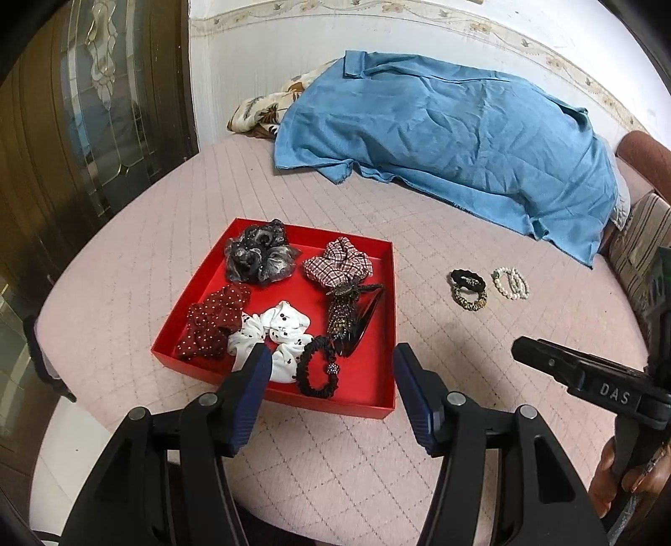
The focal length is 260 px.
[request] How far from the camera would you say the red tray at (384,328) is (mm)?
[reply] The depth is 290 mm.
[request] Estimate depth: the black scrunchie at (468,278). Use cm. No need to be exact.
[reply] It's 36 cm away.
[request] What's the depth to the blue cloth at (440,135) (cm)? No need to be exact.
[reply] Estimated at 48 cm.
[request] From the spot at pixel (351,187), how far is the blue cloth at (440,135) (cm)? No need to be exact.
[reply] My estimate is 25 cm.
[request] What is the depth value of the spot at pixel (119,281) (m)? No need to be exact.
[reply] 0.30 m.
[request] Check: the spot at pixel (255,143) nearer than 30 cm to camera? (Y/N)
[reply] N
